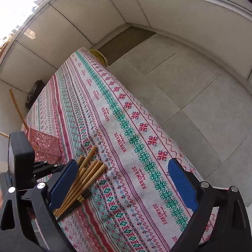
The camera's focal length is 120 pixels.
* **Euclidean the chopsticks at x=84, y=176–the grey tiled floor at x=193, y=87:** 58.0cm.
* **the spot at pixel x=75, y=125/the chopsticks at x=84, y=176 closer to camera:** The chopsticks at x=84, y=176.
* **the holder at x=43, y=145 depth from viewpoint:** 25.3cm.
* **the grey tiled floor at x=193, y=87 depth from viewpoint:** 49.8cm.
* **depth to the spot at pixel x=177, y=223:** 12.4cm.
* **extra depth of the spot at pixel x=216, y=129 over the spot at pixel x=114, y=219:** 23.0cm.
* **lens-to-spot at pixel x=187, y=61 distance:** 55.0cm.
* **the spot at pixel x=36, y=118 observed depth:** 45.1cm.
